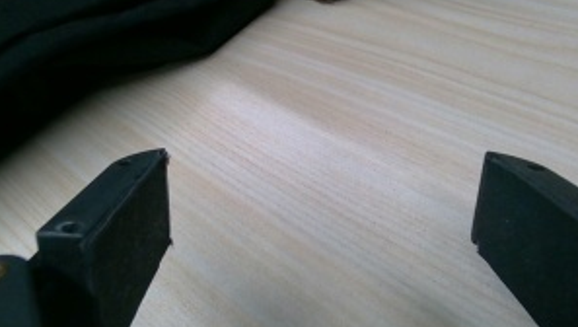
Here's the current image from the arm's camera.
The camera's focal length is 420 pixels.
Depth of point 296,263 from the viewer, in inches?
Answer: 5.0 in
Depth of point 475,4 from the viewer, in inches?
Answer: 7.5 in
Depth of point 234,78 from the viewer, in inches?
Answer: 7.1 in
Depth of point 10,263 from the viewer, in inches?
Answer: 2.4 in
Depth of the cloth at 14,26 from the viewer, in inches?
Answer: 6.1 in
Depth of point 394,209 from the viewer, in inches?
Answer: 5.3 in
